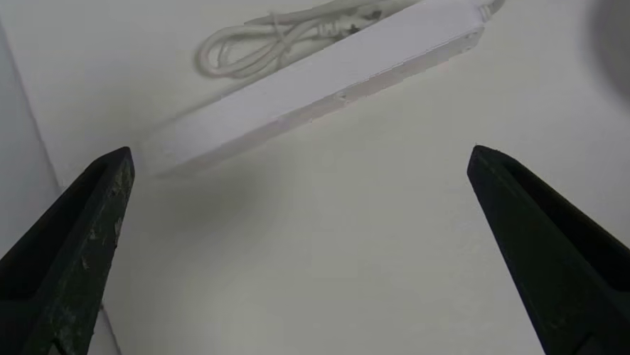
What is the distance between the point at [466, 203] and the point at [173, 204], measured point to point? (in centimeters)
about 22.3 cm
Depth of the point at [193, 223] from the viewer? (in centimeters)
about 36.6 cm
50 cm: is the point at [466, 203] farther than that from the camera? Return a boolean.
false
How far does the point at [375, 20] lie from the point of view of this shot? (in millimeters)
about 330 mm
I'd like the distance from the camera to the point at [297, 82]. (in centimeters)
about 29.2 cm
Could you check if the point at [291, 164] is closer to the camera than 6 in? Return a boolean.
false
